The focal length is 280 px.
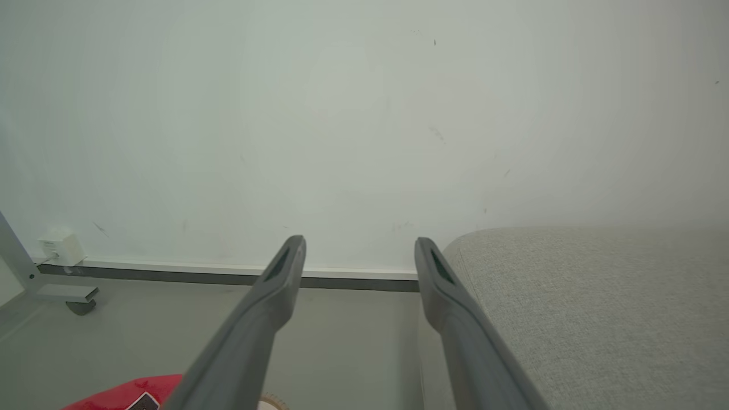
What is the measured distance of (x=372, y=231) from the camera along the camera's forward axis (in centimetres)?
69.1

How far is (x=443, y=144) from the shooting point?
57.4 cm

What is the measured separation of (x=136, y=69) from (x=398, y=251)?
699 millimetres

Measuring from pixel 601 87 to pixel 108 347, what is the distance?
118.6cm

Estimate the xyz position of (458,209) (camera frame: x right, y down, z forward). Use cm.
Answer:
(22.2, -3.9, 64.3)

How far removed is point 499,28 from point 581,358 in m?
0.522

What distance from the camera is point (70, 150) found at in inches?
25.34

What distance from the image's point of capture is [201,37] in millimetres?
513

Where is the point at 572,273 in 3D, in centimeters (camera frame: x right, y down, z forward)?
(22.5, 5.0, 29.0)

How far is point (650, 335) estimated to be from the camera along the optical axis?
0.208 metres

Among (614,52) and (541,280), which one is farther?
(614,52)

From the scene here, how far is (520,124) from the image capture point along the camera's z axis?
1.779ft

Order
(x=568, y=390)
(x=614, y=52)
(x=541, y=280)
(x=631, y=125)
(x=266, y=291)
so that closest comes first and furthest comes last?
(x=266, y=291) < (x=568, y=390) < (x=541, y=280) < (x=614, y=52) < (x=631, y=125)

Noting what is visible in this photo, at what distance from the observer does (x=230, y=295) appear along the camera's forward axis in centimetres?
76.7

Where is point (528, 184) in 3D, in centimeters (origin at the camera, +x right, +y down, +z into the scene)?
(36.2, -9.3, 60.0)

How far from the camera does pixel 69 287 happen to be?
69.1 centimetres

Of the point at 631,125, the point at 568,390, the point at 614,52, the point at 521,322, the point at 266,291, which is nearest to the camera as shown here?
the point at 266,291

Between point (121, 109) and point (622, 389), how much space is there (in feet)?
2.963

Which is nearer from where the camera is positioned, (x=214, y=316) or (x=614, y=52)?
(x=614, y=52)

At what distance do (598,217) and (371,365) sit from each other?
2.030 ft

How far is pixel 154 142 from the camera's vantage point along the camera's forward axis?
2.033 feet

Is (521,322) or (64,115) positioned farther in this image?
(64,115)

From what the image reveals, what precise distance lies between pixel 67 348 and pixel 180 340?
0.276m
